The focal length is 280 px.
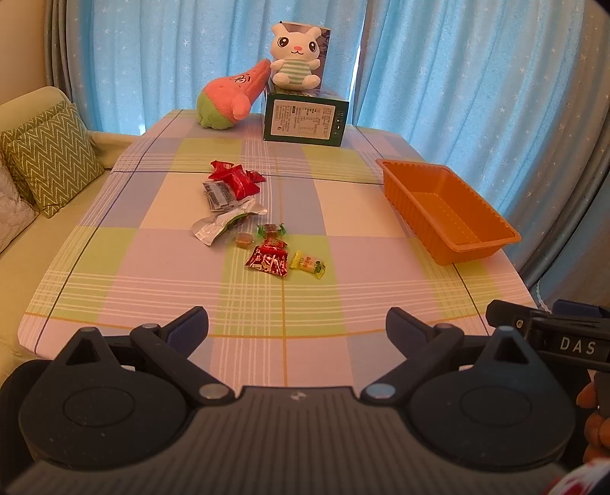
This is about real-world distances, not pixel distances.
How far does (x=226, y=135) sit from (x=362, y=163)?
13.57 inches

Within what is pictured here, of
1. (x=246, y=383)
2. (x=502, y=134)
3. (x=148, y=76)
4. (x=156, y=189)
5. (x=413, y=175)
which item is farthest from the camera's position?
(x=148, y=76)

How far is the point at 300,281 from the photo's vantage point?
0.361 metres

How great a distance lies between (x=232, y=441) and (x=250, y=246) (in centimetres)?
35.6

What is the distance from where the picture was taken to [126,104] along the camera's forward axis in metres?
1.049

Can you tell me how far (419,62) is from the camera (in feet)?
2.505

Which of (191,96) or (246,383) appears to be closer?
(246,383)

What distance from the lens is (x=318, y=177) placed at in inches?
22.57

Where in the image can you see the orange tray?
[477,244]

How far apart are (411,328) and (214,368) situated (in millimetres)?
221

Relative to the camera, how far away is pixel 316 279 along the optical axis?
36.8 cm

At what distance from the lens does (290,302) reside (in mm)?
335

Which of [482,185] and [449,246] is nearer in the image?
[449,246]

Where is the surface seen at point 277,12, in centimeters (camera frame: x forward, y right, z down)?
(74.1, -6.7, -78.0)

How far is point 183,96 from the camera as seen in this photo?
38.28 inches

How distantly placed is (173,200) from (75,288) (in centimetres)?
22.5

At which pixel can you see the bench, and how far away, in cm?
[153, 274], 33.1 cm

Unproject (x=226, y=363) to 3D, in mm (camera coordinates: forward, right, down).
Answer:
(265, -72, 124)

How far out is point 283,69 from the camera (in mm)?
591
